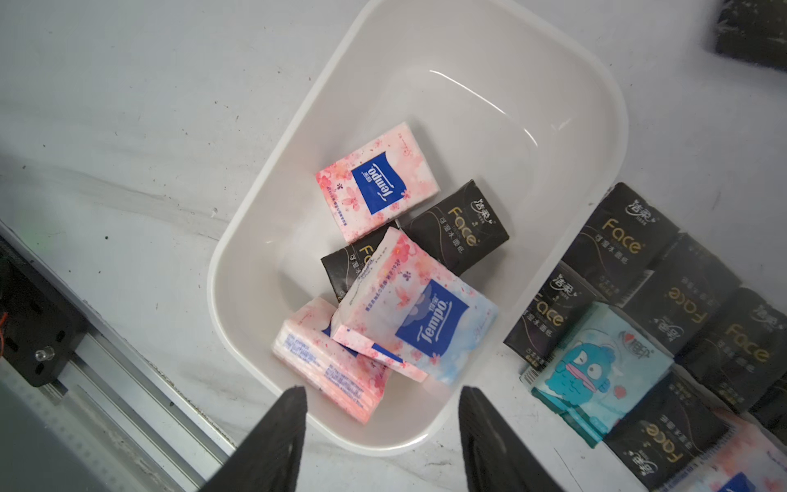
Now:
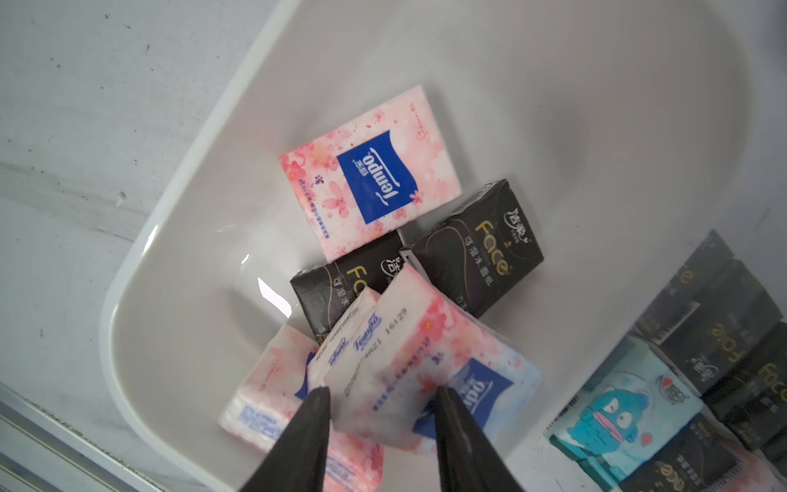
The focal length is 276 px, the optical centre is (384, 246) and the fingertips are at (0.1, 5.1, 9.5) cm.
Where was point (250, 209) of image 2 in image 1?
[295, 212]
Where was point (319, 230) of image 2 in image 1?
[340, 220]
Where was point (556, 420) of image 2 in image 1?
[536, 375]
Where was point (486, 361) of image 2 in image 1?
[442, 283]
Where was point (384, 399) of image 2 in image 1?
[372, 303]
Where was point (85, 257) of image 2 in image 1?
[189, 252]
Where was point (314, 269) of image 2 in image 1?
[337, 250]
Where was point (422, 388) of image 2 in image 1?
[401, 301]
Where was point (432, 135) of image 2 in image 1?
[414, 152]
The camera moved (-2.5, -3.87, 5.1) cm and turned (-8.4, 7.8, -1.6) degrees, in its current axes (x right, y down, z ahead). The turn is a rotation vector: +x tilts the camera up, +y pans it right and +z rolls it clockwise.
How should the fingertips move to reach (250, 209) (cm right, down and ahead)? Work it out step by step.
In image 1: (295, 212)
Lens distortion: small
Corrected for the turn = (295, 212) rotated by (8.4, -7.8, 1.6) degrees = (249, 163)
Parallax in y = 163 - 209 = -46 px
Pixels from centre = 163 - 246 = -83 px
Depth = (focal length * move down - pixels from centre * move ahead) / parallax = (276 * (-3.87) - (-83) * 5.1) / (-46) = (-1068.12 - (-423.3)) / (-46) = -644.82 / (-46) = 14.0 cm
Right of the camera = (x - centre x) * depth / focal length = (250 - 384) * 14.0 / 276 = -6.8 cm
Down from the camera = (y - centre y) * depth / focal length = (209 - 246) * 14.0 / 276 = -1.9 cm
Offset = (right, down, depth) - fingertips = (-6.8, -1.9, 14.0) - (0.1, 5.1, 9.5) = (-6.9, -7.0, 4.5) cm
Between the fingers? no
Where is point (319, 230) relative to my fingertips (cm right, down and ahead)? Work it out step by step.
In image 1: (340, 220)
Lens distortion: small
Corrected for the turn = (340, 220) rotated by (8.4, -7.8, 1.6) degrees = (300, 175)
Parallax in y = 175 - 230 = -55 px
Pixels from centre = 175 - 246 = -71 px
Depth = (focal length * move down - pixels from centre * move ahead) / parallax = (276 * (-3.87) - (-71) * 5.1) / (-55) = (-1068.12 - (-362.1)) / (-55) = -706.02 / (-55) = 12.8 cm
Right of the camera = (x - centre x) * depth / focal length = (319 - 384) * 12.8 / 276 = -3.0 cm
Down from the camera = (y - centre y) * depth / focal length = (230 - 246) * 12.8 / 276 = -0.7 cm
Offset = (right, down, depth) - fingertips = (-3.0, -0.7, 12.8) - (0.1, 5.1, 9.5) = (-3.1, -5.8, 3.3) cm
Between the fingers? no
